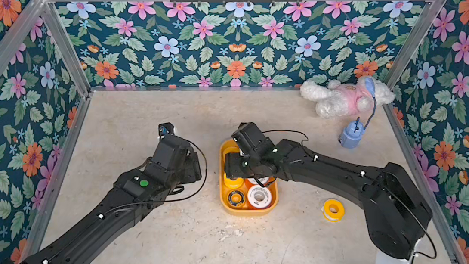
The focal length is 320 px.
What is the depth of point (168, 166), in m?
0.61
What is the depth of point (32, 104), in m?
0.95
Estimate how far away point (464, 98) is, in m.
0.88
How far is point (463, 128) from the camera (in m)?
0.89
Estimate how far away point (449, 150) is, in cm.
93.5
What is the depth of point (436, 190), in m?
1.00
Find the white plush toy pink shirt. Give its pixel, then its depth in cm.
(334, 99), 105.7 cm
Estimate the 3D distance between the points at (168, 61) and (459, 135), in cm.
94.9
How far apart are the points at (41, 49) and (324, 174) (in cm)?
91.8
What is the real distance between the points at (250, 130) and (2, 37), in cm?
67.6
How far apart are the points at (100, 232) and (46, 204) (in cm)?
62.4
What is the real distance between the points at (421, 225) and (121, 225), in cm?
45.7
